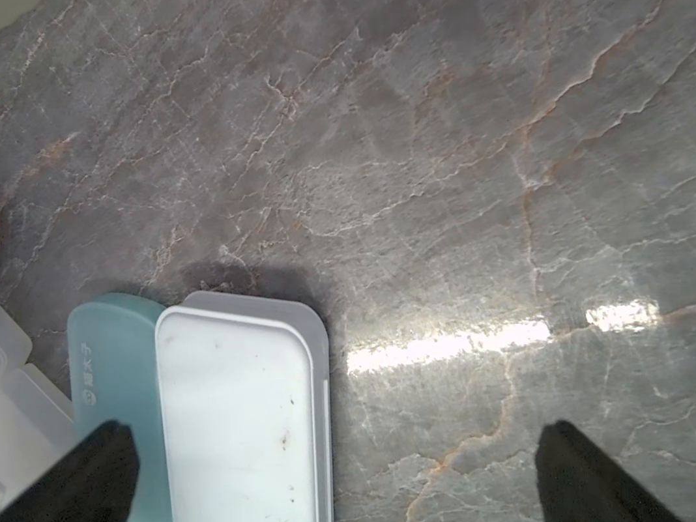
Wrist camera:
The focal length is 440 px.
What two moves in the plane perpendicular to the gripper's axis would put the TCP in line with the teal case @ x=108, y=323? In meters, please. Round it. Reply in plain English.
In the gripper frame, pointing the fingers straight at the teal case @ x=108, y=323 calls for a shift of 0.13 meters to the left and 0.08 meters down.
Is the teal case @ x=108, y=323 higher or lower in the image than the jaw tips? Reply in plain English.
The teal case @ x=108, y=323 is higher in the image.
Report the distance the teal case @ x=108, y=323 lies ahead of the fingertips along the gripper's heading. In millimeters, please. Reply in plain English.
Only counting the approach direction, the teal case @ x=108, y=323 is forward of the fingertip plane by 130 millimeters.
